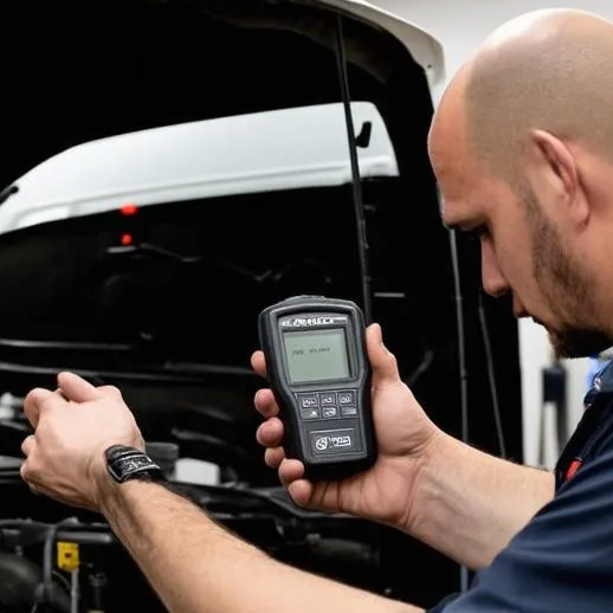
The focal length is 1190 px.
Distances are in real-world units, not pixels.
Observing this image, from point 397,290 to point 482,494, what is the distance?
80 cm

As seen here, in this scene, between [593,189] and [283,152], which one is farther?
[283,152]

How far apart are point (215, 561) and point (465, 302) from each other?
1.24 m

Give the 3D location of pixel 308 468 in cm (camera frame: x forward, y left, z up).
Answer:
(151, 0, -21)

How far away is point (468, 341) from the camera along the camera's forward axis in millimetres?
2263

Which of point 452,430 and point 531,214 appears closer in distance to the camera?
point 531,214

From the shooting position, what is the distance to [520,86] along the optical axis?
1210mm

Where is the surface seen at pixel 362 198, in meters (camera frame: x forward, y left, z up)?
(2.23, -0.10, 0.20)

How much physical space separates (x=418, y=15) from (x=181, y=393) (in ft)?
12.7

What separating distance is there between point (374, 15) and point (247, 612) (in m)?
1.30

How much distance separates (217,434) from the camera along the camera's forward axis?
2.78m

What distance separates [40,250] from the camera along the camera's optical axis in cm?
284

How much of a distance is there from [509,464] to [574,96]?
611 millimetres

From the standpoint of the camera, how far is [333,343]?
61.7 inches

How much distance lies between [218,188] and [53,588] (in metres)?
1.01

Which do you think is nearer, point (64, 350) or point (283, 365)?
point (283, 365)

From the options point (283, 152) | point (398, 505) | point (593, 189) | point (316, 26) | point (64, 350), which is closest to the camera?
point (593, 189)

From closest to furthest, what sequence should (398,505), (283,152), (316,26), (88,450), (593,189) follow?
(593,189), (88,450), (398,505), (316,26), (283,152)

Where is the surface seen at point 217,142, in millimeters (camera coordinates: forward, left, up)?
(2505, 186, 339)

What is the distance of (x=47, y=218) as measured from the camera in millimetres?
2739

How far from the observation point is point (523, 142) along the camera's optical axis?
3.91ft

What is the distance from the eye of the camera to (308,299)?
1.58 meters

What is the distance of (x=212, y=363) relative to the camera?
9.21 ft
